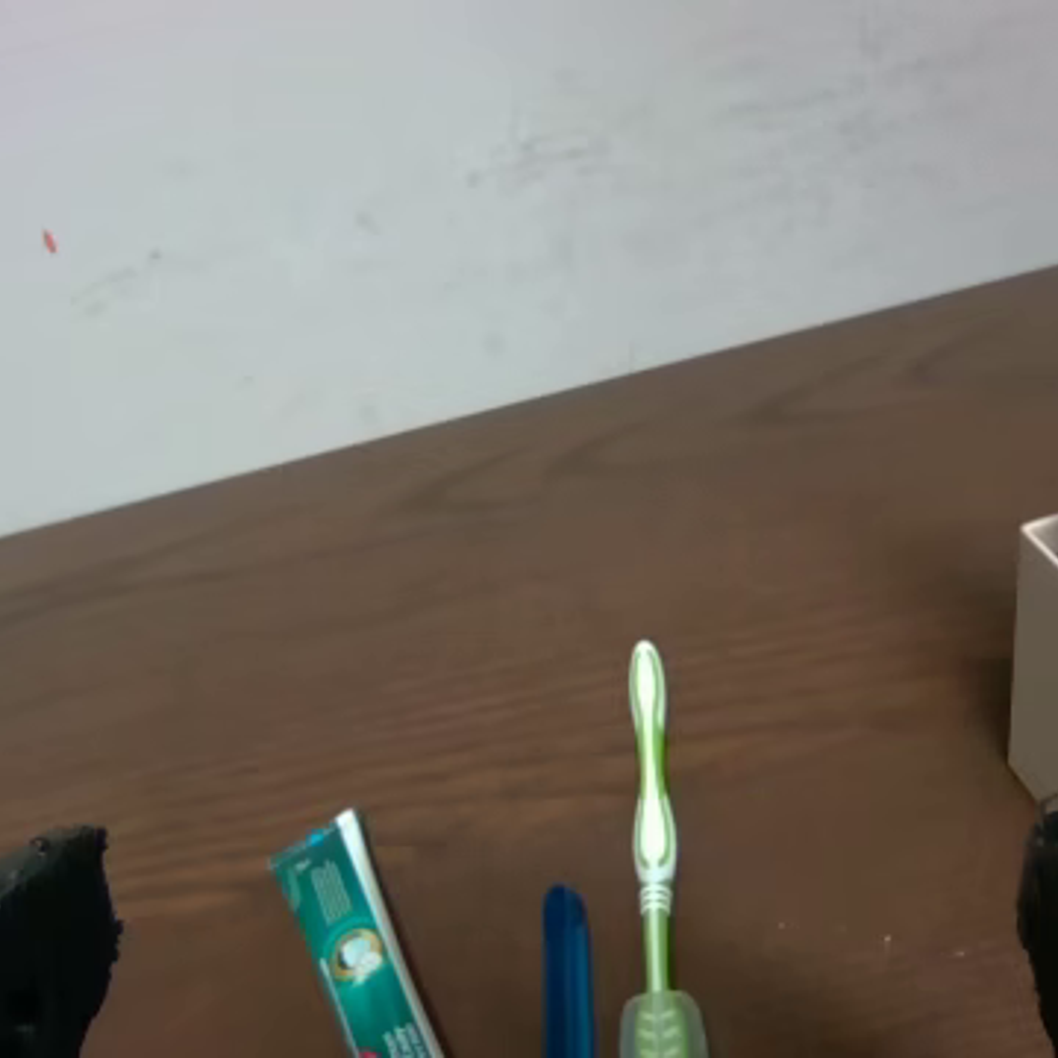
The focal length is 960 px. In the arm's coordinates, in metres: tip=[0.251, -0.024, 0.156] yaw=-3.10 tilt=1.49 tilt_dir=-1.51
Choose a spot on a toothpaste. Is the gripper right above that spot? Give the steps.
Toothpaste: at (348, 956)
Where the gripper would land: below the image
Offset right in the image ≈ -0.089 m
Offset up in the image ≈ 0.109 m
Image right, in the arm's axes = (cos(yaw), sin(yaw)) = (cos(-3.10), sin(-3.10)) = (-0.999, -0.042)
Image up, in the arm's axes = (-sin(yaw), cos(yaw)) = (0.042, -0.999)
Move = offset right × image right + offset up × image up = -0.089 × (-0.999, -0.042) + 0.109 × (0.042, -0.999) = (0.093, -0.105) m
New position = tip + move = (0.251, -0.024) + (0.093, -0.105) = (0.344, -0.129) m
Length of the move = √(0.093² + (-0.105)²) = 0.140 m
Lined up (within 0.02 m)? 0.140 ≥ 0.02, so no
